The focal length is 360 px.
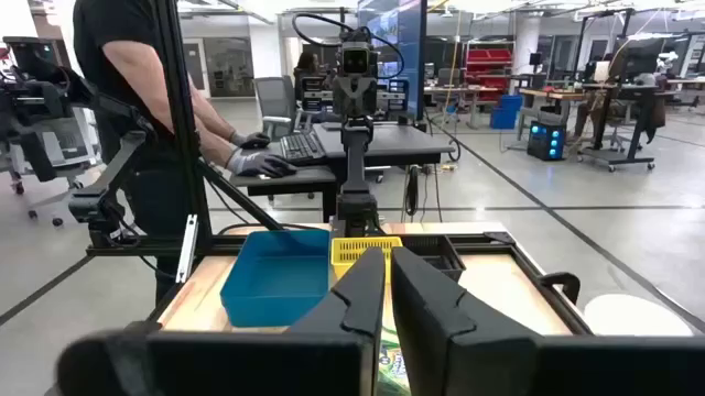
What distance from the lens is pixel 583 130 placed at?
15.950ft

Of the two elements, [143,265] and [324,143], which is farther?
[143,265]

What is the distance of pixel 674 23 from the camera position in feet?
15.042

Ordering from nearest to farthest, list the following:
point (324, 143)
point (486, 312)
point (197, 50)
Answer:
point (486, 312)
point (324, 143)
point (197, 50)

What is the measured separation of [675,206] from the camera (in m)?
3.226

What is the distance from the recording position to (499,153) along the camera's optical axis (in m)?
5.031

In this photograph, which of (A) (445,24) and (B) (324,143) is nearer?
(B) (324,143)

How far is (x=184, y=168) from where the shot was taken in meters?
0.761

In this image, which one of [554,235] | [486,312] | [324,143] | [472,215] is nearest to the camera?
[486,312]

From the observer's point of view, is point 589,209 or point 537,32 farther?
point 537,32

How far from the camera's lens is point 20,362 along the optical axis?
164.5cm

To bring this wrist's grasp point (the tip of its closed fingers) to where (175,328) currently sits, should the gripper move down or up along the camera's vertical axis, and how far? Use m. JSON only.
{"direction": "down", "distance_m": 0.203}

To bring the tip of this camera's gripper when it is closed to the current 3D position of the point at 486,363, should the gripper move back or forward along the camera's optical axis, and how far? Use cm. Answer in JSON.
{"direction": "back", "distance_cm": 6.4}

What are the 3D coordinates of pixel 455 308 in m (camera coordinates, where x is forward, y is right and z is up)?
(0.067, 0.019, -0.020)

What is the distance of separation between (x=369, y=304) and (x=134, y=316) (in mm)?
2303

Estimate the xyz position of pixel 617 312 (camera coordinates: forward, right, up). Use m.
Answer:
(0.389, 0.292, -0.124)

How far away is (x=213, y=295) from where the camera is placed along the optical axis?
70.0 cm

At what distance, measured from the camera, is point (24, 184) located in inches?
134.61

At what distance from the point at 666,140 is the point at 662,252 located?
13.779ft

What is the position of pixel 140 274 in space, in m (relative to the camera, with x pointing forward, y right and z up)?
(2.330, -1.392, -0.489)

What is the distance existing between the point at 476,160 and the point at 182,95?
14.738 feet

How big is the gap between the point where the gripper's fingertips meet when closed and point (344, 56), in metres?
0.559

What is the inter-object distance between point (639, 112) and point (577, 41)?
1.474 metres

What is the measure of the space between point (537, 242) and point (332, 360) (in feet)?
9.590

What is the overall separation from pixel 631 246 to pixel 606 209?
73.7 cm

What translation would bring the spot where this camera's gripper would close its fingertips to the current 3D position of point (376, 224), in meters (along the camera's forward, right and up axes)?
(0.745, 0.046, -0.041)

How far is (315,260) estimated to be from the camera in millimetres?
820
